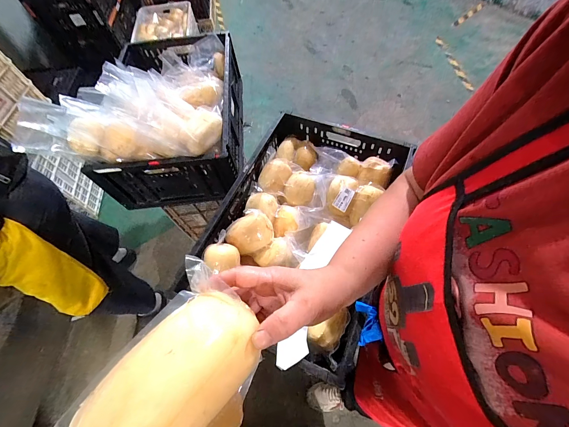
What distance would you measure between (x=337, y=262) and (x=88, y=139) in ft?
2.202

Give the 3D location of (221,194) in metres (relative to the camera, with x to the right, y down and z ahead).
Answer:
(-0.209, -0.063, 0.896)

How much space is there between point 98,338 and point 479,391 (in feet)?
5.120

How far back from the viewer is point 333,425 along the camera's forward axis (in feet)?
3.540

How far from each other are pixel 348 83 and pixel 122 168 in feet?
5.709

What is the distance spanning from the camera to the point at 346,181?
0.701m

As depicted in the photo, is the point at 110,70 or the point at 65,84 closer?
the point at 110,70

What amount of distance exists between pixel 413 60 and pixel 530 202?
7.078ft

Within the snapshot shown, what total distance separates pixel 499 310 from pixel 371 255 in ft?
0.427

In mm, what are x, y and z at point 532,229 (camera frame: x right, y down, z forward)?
(175, 11, 185)

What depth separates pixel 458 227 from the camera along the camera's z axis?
0.231 meters

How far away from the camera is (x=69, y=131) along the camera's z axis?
2.035 ft

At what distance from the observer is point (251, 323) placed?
0.774 feet

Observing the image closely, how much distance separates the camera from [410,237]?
11.03 inches

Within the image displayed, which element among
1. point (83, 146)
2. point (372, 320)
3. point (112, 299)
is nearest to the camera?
point (372, 320)

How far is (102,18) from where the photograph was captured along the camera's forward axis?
5.417 feet

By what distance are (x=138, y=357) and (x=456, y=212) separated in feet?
0.914

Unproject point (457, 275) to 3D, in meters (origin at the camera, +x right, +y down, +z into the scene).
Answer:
(0.146, 0.052, 0.224)

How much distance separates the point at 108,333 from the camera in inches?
51.90

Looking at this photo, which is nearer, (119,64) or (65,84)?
(119,64)

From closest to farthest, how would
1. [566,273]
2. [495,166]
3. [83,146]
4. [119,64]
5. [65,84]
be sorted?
[566,273] → [495,166] → [83,146] → [119,64] → [65,84]

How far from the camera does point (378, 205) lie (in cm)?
36.6

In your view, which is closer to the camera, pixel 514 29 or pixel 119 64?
pixel 119 64
